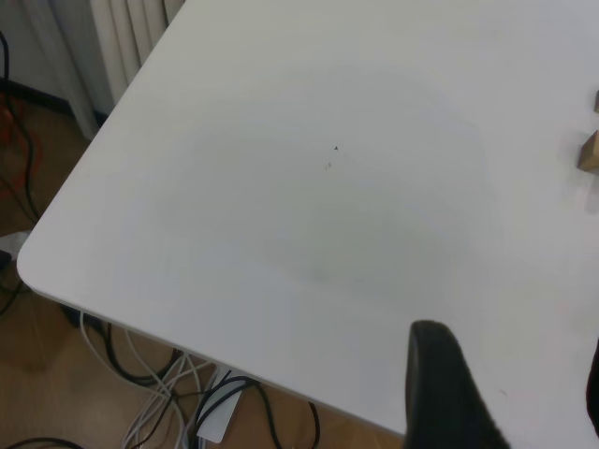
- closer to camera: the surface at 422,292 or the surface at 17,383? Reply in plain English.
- The nearer one is the surface at 422,292.
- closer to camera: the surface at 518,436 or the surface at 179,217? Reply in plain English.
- The nearer one is the surface at 518,436.
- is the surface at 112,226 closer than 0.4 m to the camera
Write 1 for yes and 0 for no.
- 0
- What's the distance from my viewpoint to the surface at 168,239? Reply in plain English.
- Looks like 0.530 m.
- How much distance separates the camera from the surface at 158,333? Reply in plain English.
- Depth: 0.490 m.
